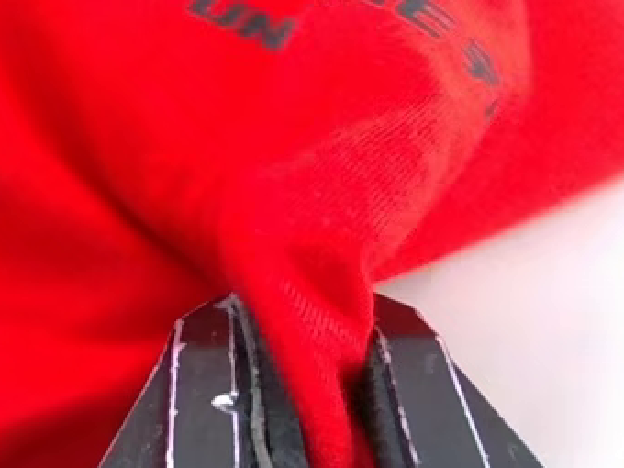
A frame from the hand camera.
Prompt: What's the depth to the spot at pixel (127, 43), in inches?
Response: 4.3

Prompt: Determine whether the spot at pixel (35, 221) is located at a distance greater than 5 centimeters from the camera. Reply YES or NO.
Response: YES.

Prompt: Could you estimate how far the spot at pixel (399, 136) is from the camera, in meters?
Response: 0.085

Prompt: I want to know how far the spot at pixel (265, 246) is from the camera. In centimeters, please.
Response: 7.4

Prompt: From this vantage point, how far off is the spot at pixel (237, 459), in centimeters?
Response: 6.1

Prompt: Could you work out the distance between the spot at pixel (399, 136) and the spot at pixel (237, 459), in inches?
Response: 1.7

